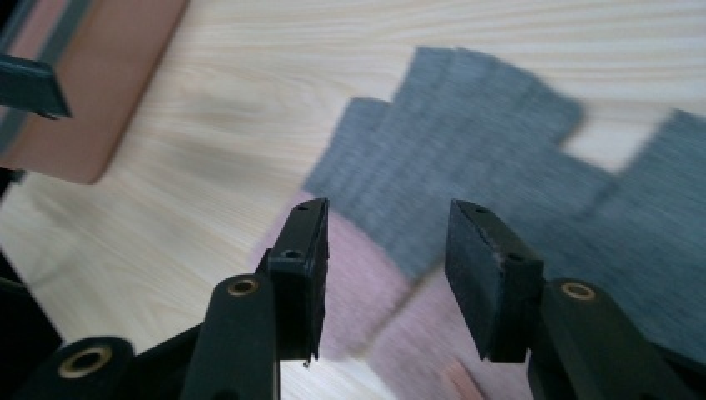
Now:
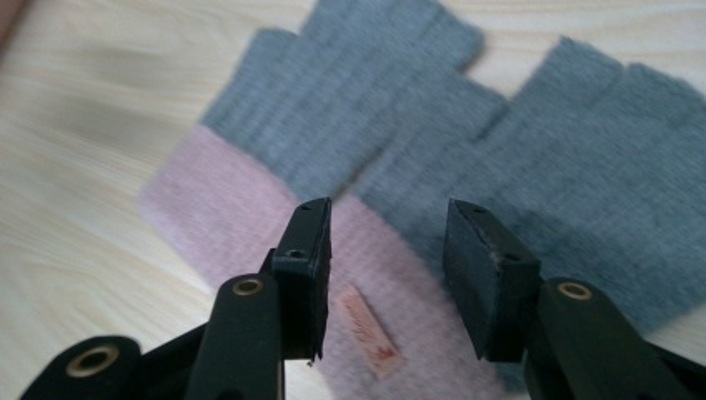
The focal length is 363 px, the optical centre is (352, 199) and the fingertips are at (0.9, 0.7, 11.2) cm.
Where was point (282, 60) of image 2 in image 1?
[376, 129]
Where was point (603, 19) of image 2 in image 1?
out of view
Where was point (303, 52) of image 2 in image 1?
[397, 121]
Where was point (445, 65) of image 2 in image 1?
[543, 138]
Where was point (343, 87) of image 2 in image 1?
[439, 158]
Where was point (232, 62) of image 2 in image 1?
[328, 128]
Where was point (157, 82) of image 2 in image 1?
[259, 144]
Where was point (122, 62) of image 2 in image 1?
[229, 125]
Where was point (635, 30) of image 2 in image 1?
out of view
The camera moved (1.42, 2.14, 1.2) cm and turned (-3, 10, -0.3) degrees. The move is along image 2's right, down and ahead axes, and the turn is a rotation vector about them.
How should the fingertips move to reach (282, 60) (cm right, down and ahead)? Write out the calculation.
Same point in image 1: (376, 129)
Lens distortion: small
With the camera's turn undone = (376, 129) rotated by (3, -10, 0.3) degrees = (313, 109)
Shift in y = 109 - 60 = 49 px
Pixels from centre = 109 - 199 = -90 px
Depth = (focal length * move down - pixels from centre * move ahead) / shift = (363 * 2.14 - (-90) * 1.2) / 49 = (776.82 - (-108)) / 49 = 884.82 / 49 = 18.1 cm
Right of the camera = (x - centre x) * depth / focal length = (282 - 352) * 18.1 / 363 = -3.5 cm
Down from the camera = (y - centre y) * depth / focal length = (60 - 199) * 18.1 / 363 = -6.9 cm
Offset = (right, down, depth) - fingertips = (-3.5, -6.9, 18.1) - (0.9, 0.7, 11.2) = (-4.4, -7.6, 6.9) cm
Between the fingers? no
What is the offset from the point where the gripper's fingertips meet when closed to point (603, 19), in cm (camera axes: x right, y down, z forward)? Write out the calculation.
Same point in image 1: out of view, so can't triangulate
Depth: about 13.5 cm
Right of the camera = (x - centre x) * depth / focal length = (603 - 352) * 13.5 / 363 = 9.3 cm
Down from the camera = (y - centre y) * depth / focal length = (19 - 199) * 13.5 / 363 = -6.7 cm
Offset = (right, down, depth) - fingertips = (9.3, -6.7, 13.5) - (0.9, 0.7, 11.2) = (8.4, -7.4, 2.3) cm
Between the fingers? no
